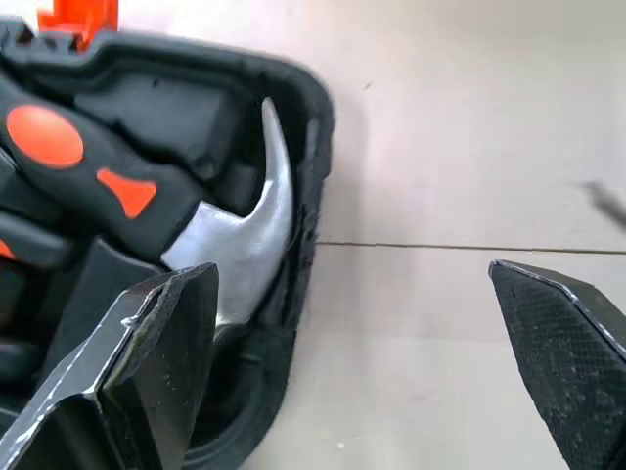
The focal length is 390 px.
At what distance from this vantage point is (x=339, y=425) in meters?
0.131

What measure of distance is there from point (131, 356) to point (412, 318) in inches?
4.00

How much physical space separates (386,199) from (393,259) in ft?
0.080

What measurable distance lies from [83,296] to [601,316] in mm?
148

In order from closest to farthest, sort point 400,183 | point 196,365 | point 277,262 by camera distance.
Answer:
1. point 196,365
2. point 277,262
3. point 400,183

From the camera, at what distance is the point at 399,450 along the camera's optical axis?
127 mm

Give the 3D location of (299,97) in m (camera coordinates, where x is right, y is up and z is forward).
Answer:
(-0.003, 0.050, 0.139)

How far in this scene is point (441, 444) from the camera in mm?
125

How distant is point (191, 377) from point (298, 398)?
67mm

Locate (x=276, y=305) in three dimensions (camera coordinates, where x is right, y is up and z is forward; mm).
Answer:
(-10, -21, 118)

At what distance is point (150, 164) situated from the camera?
14.0 centimetres

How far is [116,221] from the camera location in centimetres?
13.7

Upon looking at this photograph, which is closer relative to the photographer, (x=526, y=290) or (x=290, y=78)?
(x=526, y=290)

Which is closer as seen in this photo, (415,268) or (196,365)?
(196,365)

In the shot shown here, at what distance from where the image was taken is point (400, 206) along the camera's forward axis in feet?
0.494

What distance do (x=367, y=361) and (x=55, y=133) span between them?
0.144 meters

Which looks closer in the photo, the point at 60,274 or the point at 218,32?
the point at 60,274

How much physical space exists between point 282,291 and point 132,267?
0.055 metres

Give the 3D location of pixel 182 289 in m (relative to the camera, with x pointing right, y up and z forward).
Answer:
(-0.025, -0.011, 0.076)

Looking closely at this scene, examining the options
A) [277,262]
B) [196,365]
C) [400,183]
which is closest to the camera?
[196,365]

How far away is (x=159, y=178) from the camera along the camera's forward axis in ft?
0.451

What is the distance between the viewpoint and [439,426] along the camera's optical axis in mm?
126

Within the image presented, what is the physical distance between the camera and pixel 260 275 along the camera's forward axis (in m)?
0.125
